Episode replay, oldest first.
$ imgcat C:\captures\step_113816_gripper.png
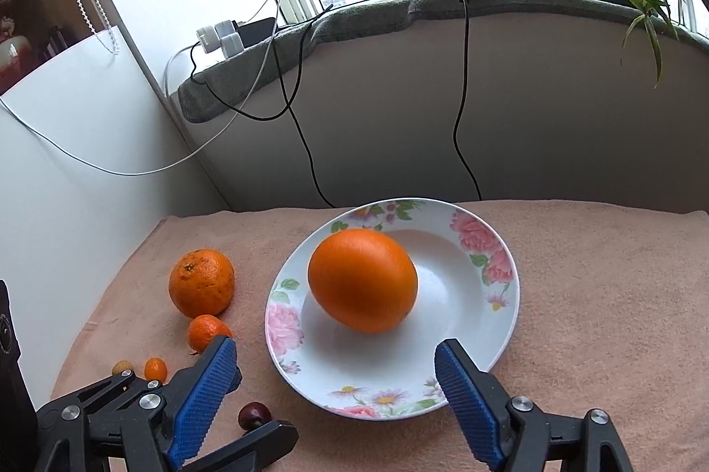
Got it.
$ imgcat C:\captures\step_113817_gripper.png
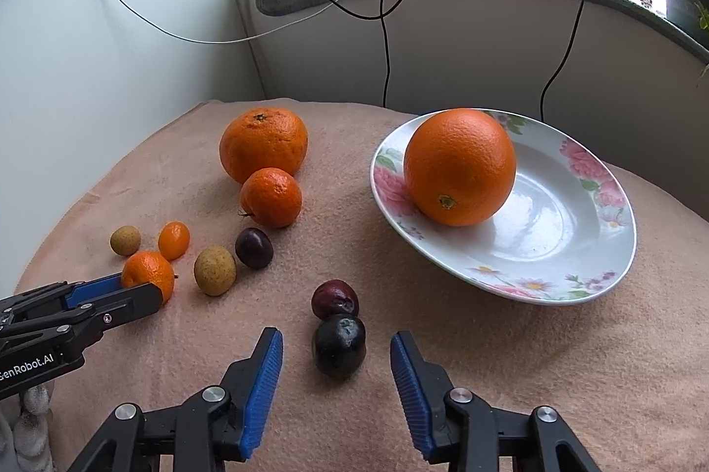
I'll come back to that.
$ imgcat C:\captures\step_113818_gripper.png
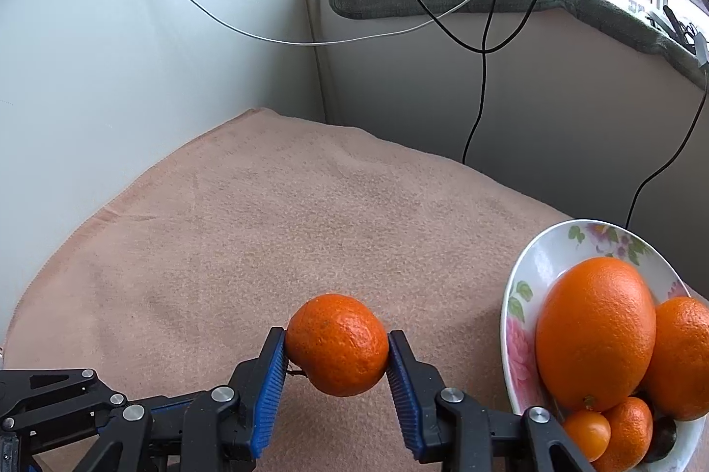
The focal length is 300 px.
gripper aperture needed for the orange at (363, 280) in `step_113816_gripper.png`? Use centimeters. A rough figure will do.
7
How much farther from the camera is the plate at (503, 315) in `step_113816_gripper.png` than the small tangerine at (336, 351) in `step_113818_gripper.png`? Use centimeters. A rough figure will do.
6
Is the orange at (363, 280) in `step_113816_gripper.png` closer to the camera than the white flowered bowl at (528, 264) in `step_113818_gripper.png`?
No
